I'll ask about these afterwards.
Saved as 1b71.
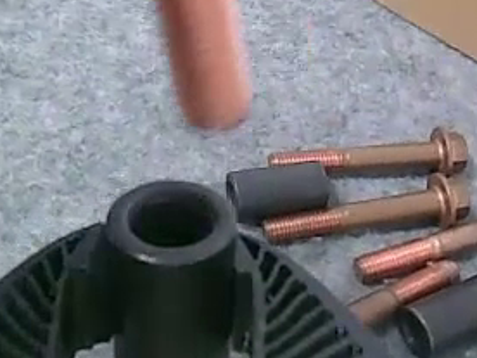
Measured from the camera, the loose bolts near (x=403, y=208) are 28.2 cm away.
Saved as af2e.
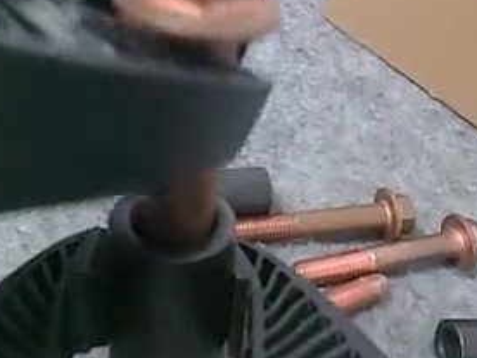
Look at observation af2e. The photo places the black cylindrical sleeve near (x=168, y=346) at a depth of 12.3 cm.
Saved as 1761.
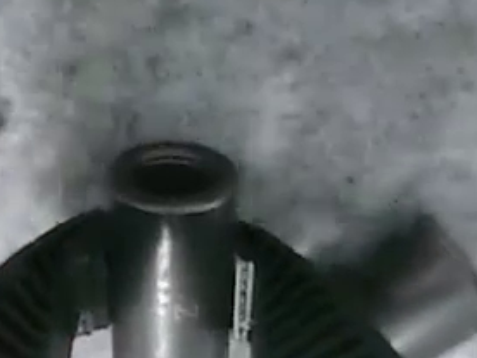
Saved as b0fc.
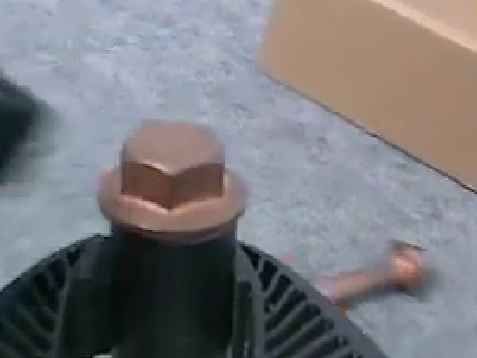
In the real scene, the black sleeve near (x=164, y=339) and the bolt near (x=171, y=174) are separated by 2.9 cm, point to point.
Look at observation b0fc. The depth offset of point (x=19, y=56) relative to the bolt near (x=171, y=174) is 25.7 cm.
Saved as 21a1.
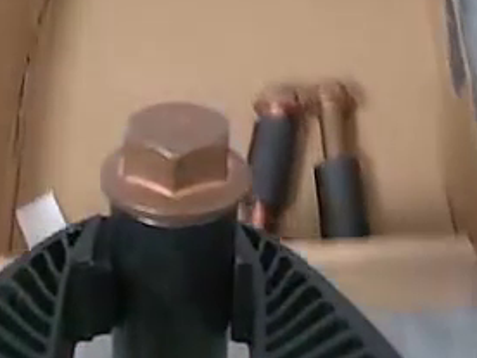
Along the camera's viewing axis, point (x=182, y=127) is 11.3 cm out.
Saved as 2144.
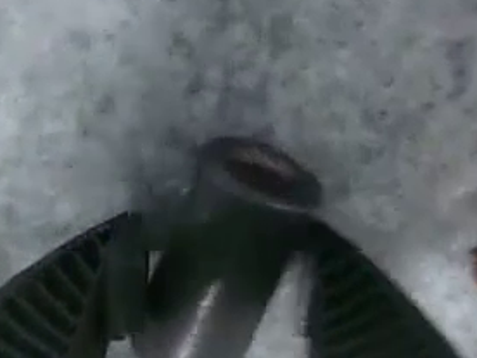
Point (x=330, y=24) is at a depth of 10.9 cm.
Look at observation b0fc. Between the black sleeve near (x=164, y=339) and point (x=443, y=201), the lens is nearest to the black sleeve near (x=164, y=339).
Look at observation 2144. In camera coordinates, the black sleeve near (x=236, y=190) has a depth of 10.4 cm.
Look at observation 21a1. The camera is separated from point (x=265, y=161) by 30.7 cm.
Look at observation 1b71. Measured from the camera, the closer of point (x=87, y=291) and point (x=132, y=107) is point (x=87, y=291).
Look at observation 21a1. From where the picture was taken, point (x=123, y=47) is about 35.9 cm away.
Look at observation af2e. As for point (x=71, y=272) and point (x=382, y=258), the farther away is point (x=382, y=258).
